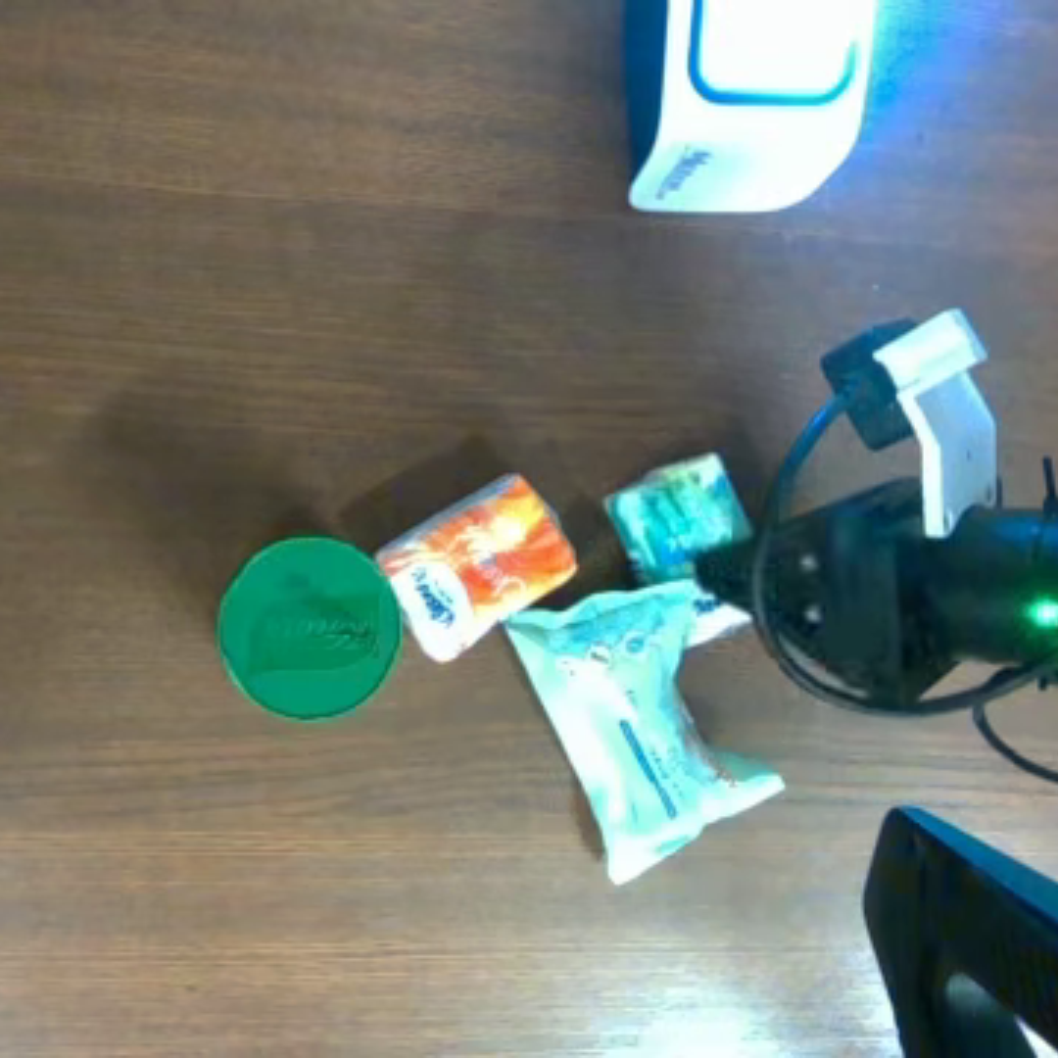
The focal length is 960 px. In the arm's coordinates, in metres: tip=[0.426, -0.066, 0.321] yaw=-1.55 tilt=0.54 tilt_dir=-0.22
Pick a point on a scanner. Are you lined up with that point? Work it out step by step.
Scanner: at (750, 95)
Spot straight below the gripper: (308, 671)
Offset right in the image ≈ 0.178 m
Offset up in the image ≈ 0.233 m
Image right, in the arm's axes = (cos(yaw), sin(yaw)) = (cos(-1.55), sin(-1.55)) = (0.021, -1.000)
Image up, in the arm's axes = (-sin(yaw), cos(yaw)) = (1.000, 0.021)
Move = offset right × image right + offset up × image up = 0.178 × (0.021, -1.000) + 0.233 × (1.000, 0.021) = (0.237, -0.173) m
New position = tip + move = (0.426, -0.066) + (0.237, -0.173) = (0.663, -0.239) m
Length of the move = √(0.237² + (-0.173)²) = 0.293 m
Lined up (within 0.02 m)? 0.293 ≥ 0.02, so no
